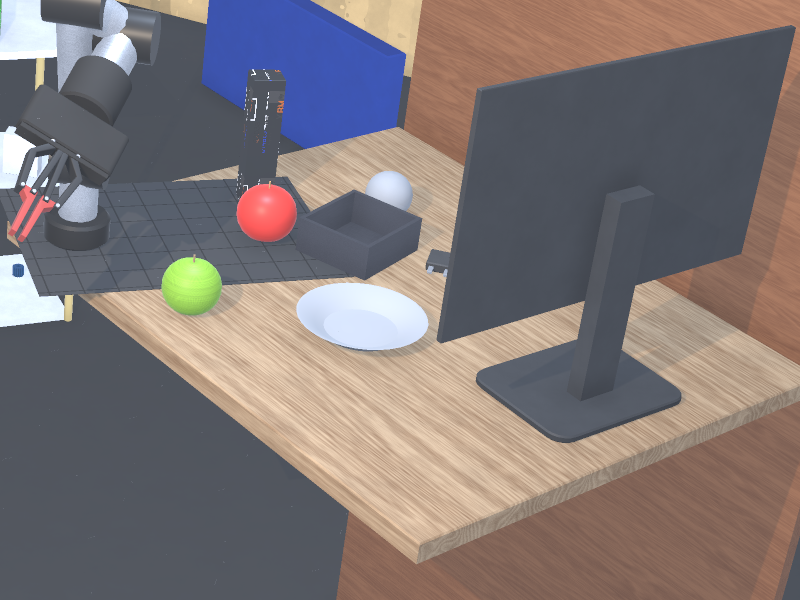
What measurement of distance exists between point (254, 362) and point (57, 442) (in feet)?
5.13

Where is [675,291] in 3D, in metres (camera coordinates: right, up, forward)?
(0.380, 0.012, 2.742)

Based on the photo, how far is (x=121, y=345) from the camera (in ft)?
13.85

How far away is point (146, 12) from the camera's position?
2407mm

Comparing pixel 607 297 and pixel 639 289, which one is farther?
pixel 639 289

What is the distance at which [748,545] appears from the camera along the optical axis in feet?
9.03

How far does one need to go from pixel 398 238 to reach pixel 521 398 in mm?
362

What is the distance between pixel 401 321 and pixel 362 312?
0.175 feet

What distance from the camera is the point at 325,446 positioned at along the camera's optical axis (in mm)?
2265

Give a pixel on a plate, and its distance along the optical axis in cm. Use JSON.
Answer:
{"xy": [362, 316], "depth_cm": 252.9}

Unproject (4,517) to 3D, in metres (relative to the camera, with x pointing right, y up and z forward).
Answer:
(-0.725, -0.399, 3.641)

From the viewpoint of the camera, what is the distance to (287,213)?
2643 millimetres

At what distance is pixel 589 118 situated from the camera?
2212 mm

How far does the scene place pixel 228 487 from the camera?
150.26 inches

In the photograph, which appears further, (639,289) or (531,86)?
(639,289)

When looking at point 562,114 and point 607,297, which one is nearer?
point 562,114

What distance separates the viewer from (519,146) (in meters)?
2.16

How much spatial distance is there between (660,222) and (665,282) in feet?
1.24

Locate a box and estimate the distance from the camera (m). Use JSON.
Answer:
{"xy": [261, 129], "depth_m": 2.710}
